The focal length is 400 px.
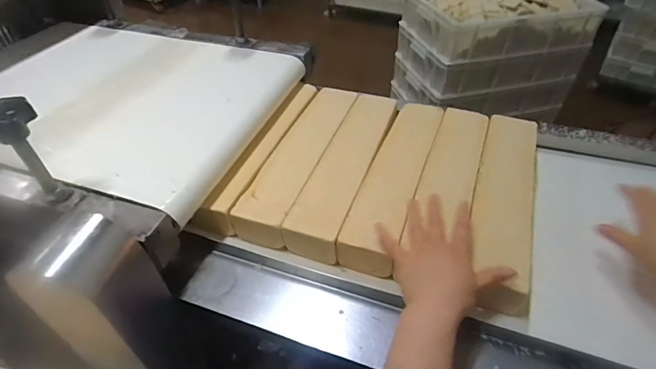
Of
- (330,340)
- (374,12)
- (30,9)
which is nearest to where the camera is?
(330,340)

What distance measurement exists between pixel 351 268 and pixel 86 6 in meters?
0.913

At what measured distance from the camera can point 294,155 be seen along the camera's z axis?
63.7cm

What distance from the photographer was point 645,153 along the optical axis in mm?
653

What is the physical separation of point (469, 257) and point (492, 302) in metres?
0.085

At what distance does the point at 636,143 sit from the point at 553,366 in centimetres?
42.6

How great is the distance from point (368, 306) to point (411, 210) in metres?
0.131

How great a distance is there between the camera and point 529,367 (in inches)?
17.41

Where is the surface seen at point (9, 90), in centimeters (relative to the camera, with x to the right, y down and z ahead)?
(-55.7, -16.5, 70.5)

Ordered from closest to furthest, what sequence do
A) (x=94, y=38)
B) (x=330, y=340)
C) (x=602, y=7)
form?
(x=330, y=340), (x=94, y=38), (x=602, y=7)

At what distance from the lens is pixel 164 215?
481 millimetres

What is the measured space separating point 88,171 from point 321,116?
0.369 metres

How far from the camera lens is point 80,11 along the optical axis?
95.8cm

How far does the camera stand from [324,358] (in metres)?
0.458

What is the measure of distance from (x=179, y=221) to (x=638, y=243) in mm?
552

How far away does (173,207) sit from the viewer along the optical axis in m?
0.496

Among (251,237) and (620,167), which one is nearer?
(251,237)

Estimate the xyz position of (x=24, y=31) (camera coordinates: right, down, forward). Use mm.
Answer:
(-700, -352, 925)

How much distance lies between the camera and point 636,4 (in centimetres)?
130.1

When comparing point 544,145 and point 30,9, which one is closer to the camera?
point 544,145

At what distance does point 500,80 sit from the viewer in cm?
129.2

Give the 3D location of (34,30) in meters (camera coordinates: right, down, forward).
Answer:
(-0.682, -0.359, 0.931)

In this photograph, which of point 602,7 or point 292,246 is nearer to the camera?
point 292,246
